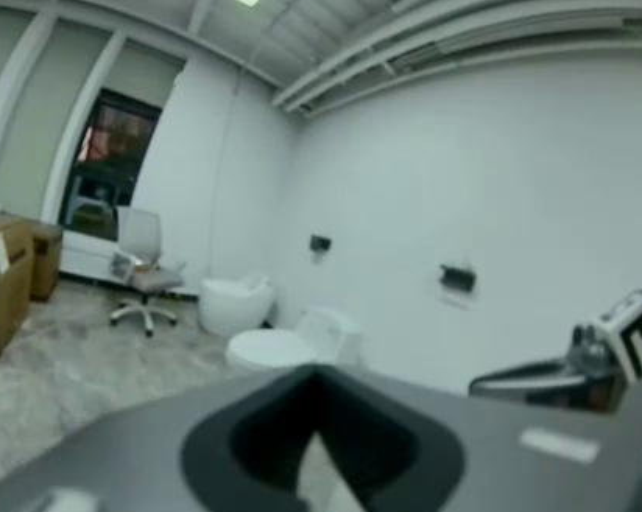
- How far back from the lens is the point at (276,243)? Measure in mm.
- Approx. 2564 mm
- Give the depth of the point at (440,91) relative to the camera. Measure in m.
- Approx. 1.347 m
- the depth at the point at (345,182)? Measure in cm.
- Approx. 192.9 cm
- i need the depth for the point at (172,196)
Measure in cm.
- Approx. 204.5 cm
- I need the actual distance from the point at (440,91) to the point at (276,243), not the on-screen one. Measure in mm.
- Approx. 2074 mm
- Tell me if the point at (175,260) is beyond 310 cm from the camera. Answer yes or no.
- No
